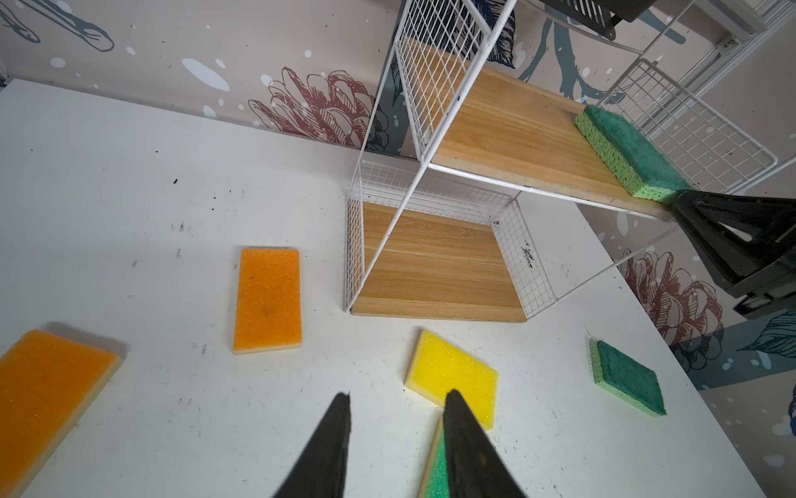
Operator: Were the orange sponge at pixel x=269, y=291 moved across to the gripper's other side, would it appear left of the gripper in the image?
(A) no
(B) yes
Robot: A
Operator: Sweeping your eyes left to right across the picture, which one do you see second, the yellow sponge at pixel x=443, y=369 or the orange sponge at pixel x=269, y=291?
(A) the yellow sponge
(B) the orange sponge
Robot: A
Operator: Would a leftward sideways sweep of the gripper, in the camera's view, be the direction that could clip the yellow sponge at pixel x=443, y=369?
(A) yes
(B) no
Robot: B
